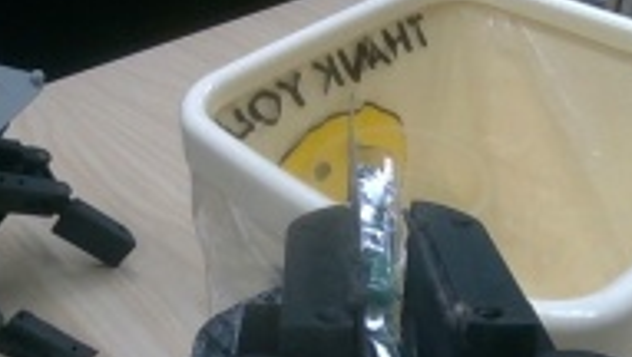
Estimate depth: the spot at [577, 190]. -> In camera coordinates, the spot at [577, 190] has a depth of 0.310m.
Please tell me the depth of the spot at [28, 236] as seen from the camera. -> The spot at [28, 236] sits 0.412m from the camera.
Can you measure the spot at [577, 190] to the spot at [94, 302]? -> The distance separating the spot at [577, 190] and the spot at [94, 302] is roughly 0.242m.
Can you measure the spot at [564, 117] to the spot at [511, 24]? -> The spot at [564, 117] and the spot at [511, 24] sit about 0.045m from each other.
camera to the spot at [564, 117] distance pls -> The camera is separated from the spot at [564, 117] by 0.303m.
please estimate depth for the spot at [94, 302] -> The image puts the spot at [94, 302] at a depth of 0.369m.
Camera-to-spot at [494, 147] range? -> In this image, the depth of the spot at [494, 147] is roughly 0.334m.
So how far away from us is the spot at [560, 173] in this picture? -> Seen from the camera, the spot at [560, 173] lies at a depth of 0.315m.
